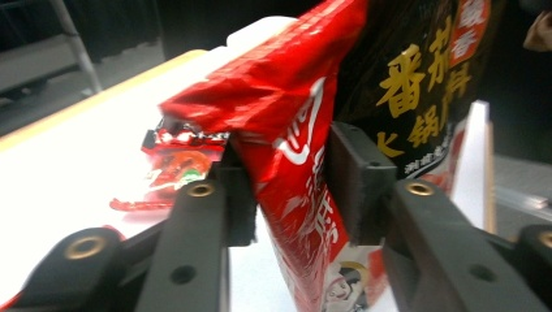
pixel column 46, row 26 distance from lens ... 1.716 m
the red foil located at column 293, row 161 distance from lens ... 0.087 m
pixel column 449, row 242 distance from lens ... 0.057 m
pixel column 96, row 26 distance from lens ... 2.025 m
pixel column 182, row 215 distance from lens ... 0.067 m
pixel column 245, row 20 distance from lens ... 1.236 m
